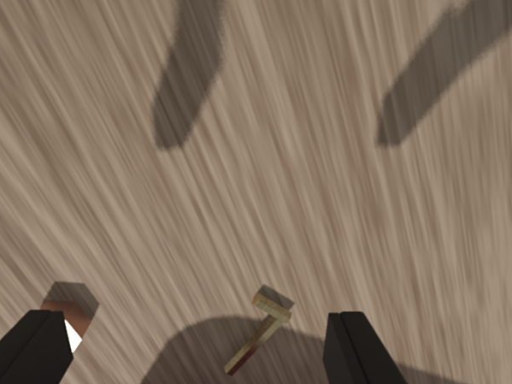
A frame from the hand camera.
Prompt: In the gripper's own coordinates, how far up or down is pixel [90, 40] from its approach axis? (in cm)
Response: Up 6.7 centimeters

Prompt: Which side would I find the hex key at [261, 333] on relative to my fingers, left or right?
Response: Right

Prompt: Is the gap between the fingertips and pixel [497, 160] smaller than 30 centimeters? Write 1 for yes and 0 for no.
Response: 1

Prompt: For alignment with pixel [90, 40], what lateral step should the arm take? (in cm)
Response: Left 3.4 centimeters

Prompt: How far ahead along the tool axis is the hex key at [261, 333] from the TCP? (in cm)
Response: 4.4 centimeters

